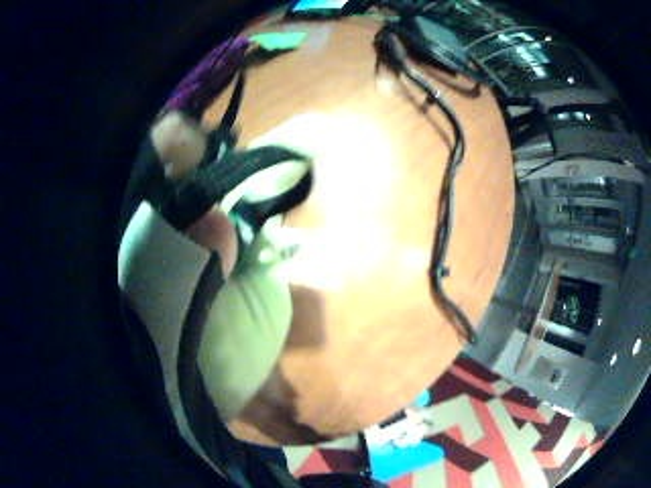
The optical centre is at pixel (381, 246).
<question>camera to pixel [428, 377] distance pls
[a] 5.2 in [b] 11.3 in</question>
<answer>a</answer>
<question>What's the as-the-crow-flies distance from pixel [377, 277] to pixel [472, 320]?
[a] 7.1 in [b] 3.4 in [c] 4.9 in</question>
<answer>c</answer>
<question>If you measured from the camera, would pixel [352, 367] or pixel [472, 320] be closer?
[a] pixel [352, 367] [b] pixel [472, 320]</question>
<answer>a</answer>
<question>pixel [407, 155] further than 6 in from cam
[a] No [b] Yes</question>
<answer>a</answer>
<question>From where this photo was taken, how far away is pixel [377, 277]?
[a] 4.0 in [b] 8.3 in</question>
<answer>a</answer>
